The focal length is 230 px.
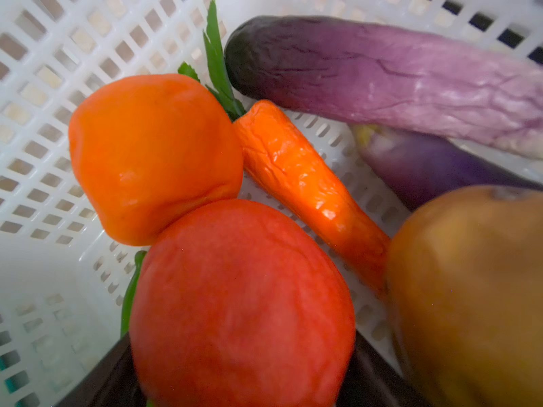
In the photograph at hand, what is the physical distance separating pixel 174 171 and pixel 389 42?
0.090m

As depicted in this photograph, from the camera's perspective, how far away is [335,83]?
0.314 ft

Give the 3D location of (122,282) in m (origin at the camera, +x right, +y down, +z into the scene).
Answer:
(-0.095, 0.047, 0.136)

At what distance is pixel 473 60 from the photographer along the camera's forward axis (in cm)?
8.2

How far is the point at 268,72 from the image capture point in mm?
110

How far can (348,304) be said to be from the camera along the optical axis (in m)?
0.076

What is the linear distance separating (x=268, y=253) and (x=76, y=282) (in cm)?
14.2

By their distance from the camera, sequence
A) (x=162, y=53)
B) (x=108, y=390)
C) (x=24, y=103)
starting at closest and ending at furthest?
(x=108, y=390), (x=24, y=103), (x=162, y=53)

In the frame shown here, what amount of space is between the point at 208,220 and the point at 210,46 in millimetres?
100

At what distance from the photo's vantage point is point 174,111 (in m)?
0.079

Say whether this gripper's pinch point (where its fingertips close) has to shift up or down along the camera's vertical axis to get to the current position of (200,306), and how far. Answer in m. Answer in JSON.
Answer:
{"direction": "up", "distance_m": 0.021}

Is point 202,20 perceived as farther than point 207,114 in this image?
Yes

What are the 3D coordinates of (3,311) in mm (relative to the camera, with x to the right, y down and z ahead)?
(-133, 51, 98)

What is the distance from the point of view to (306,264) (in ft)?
0.231

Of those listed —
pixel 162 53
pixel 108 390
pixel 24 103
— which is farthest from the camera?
pixel 162 53

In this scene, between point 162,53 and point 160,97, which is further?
point 162,53

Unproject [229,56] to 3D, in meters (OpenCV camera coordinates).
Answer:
(-0.024, -0.077, 0.122)

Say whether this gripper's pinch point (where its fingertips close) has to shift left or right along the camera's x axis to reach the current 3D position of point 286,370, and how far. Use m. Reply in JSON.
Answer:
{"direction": "right", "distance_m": 0.018}

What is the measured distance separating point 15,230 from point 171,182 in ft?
0.346

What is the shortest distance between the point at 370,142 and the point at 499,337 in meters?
0.076

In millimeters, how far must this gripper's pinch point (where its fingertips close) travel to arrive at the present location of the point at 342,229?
59

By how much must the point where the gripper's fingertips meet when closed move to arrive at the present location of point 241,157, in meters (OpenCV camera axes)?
(0.000, -0.067, 0.009)

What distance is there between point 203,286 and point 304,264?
0.098ft

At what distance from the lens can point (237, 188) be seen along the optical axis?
0.336 ft

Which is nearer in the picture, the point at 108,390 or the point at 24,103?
the point at 108,390

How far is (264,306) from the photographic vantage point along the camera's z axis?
61 millimetres

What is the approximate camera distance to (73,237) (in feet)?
0.426
